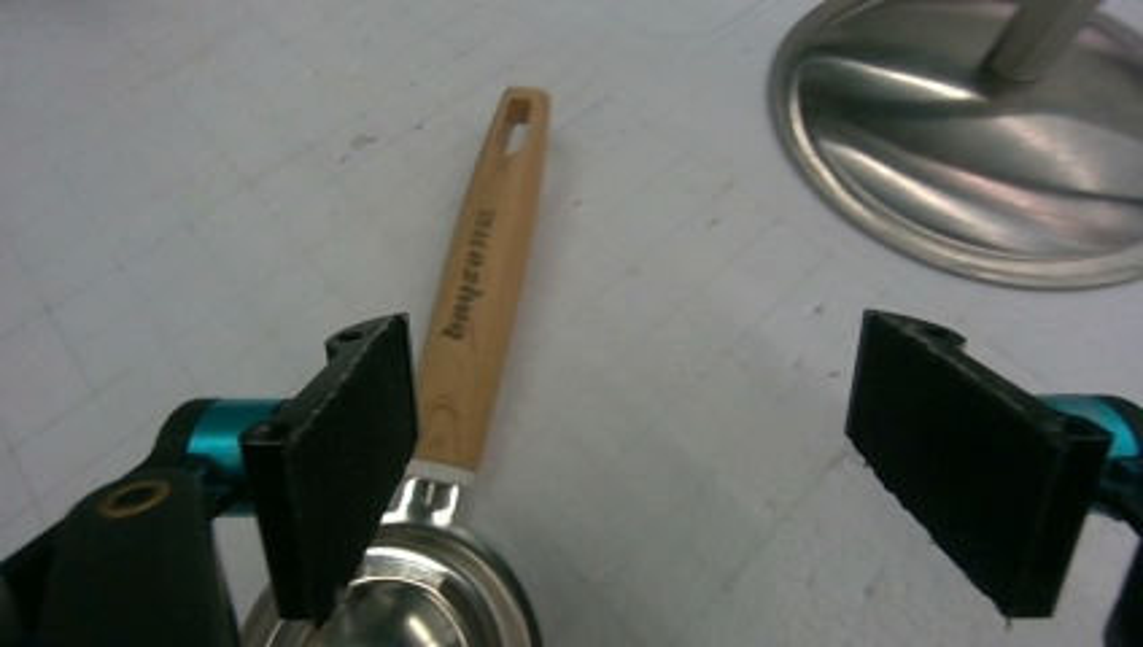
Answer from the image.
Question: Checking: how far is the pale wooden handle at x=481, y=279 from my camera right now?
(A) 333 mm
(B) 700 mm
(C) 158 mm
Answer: C

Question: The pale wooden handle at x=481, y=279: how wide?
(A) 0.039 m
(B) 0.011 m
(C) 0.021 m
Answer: C

